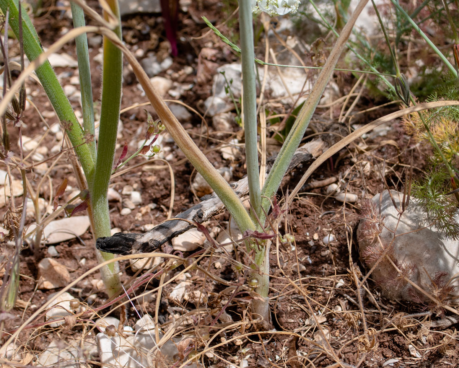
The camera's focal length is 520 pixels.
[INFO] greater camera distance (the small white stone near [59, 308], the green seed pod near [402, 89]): small white stone
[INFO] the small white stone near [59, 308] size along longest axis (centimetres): 3
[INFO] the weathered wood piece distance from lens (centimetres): 29
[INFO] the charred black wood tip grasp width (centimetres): 1
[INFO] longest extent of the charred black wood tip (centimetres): 2
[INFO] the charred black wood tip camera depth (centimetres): 26
